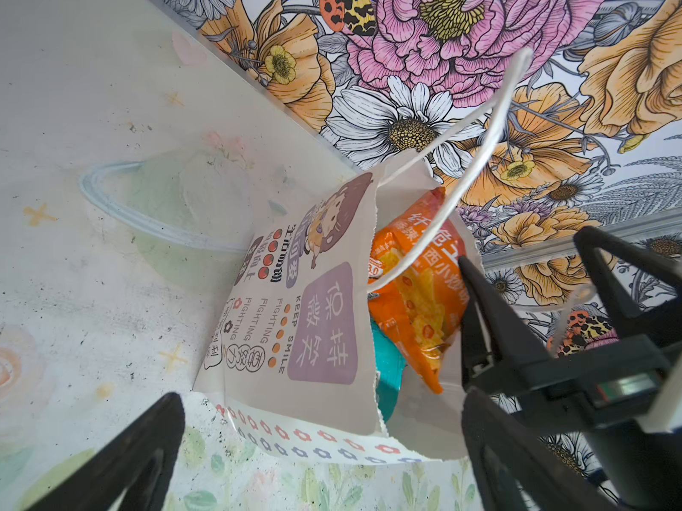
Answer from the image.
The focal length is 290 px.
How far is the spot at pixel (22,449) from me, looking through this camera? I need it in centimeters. 22.5 centimeters
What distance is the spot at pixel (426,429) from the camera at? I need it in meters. 0.247 meters
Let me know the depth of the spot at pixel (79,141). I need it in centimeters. 29.8 centimeters
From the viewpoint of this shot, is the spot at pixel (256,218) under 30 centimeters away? no
